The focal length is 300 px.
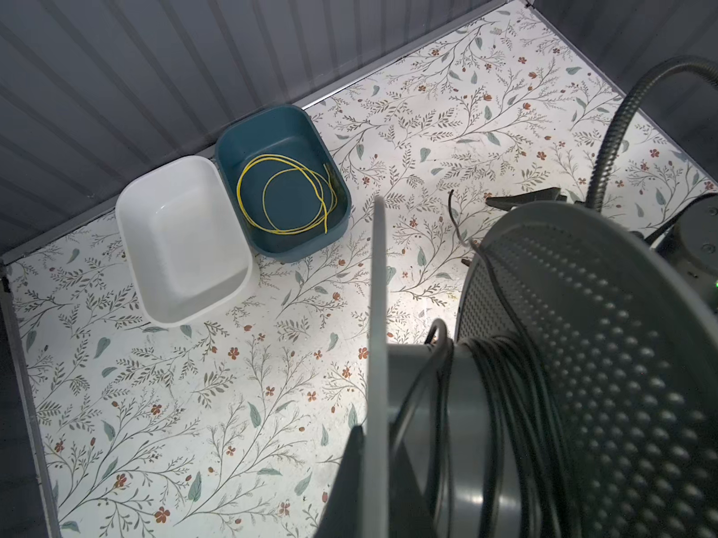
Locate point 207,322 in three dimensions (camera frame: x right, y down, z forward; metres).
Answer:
(-0.238, 0.079, 0.487)

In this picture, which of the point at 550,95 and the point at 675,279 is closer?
the point at 675,279

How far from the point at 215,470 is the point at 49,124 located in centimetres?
51.7

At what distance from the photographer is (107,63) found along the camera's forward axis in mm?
433

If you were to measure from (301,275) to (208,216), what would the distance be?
19.6 cm

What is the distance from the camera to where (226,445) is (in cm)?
43.3

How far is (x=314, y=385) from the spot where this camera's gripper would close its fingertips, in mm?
375

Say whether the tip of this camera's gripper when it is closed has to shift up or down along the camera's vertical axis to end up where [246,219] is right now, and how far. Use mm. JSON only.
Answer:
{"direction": "up", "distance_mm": 122}

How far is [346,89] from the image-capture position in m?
0.603

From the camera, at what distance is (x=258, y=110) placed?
604 mm

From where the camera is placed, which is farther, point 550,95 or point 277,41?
point 550,95

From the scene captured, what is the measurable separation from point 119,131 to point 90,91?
0.219 feet

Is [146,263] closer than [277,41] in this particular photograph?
Yes

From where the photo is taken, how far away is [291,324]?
0.475 meters

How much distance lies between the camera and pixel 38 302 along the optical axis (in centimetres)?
51.7

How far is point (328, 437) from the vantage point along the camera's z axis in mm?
425

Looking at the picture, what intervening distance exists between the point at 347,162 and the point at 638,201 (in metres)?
0.503

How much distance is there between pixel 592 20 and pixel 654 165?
0.321 m

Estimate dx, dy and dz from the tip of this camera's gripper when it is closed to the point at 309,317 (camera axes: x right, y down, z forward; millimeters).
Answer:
(-79, 20, 383)

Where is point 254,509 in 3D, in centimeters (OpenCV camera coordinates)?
(-13.8, 29.9, 40.8)

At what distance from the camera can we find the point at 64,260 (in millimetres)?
536

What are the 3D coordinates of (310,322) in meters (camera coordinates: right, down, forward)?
(-0.074, 0.077, 0.474)

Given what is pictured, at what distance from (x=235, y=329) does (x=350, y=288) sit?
0.188 metres

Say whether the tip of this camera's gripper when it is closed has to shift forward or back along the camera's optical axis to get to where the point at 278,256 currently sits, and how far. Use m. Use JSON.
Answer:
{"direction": "forward", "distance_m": 0.346}

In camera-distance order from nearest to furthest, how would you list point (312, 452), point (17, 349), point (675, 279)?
point (675, 279), point (312, 452), point (17, 349)

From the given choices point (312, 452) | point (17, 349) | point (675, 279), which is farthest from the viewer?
point (17, 349)

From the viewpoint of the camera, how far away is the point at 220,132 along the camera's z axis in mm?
601
